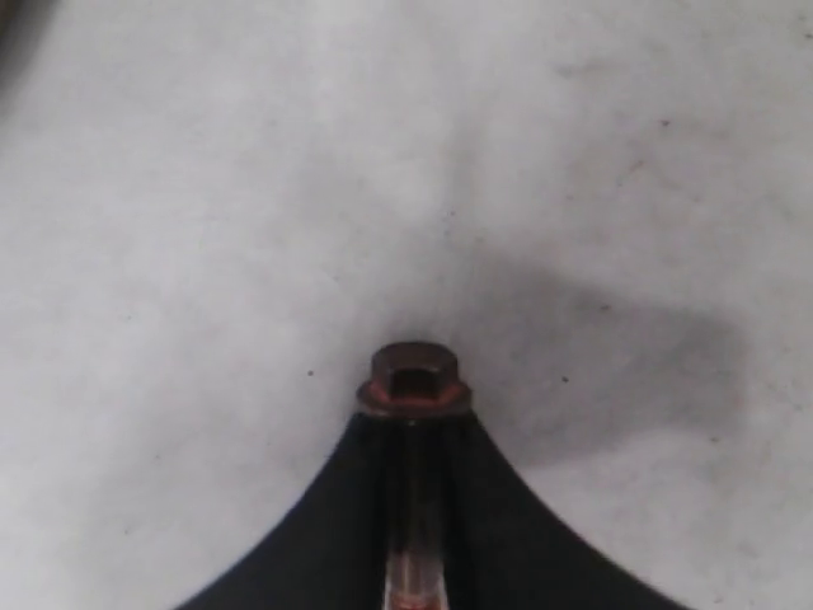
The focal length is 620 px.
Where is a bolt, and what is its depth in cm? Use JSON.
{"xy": [413, 384], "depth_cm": 10.9}
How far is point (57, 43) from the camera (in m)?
0.112
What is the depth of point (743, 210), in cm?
11.5
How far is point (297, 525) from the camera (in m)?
0.077
